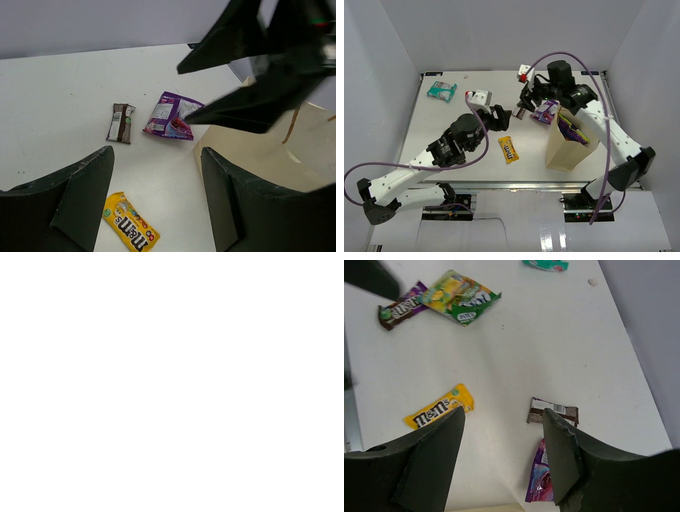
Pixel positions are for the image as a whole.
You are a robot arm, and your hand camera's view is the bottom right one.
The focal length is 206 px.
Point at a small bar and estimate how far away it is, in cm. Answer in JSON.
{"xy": [399, 307], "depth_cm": 44.5}
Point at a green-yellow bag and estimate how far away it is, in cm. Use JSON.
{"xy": [459, 297], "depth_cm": 45.6}
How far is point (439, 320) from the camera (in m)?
0.484
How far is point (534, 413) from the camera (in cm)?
46.4
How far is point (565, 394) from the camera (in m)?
0.508
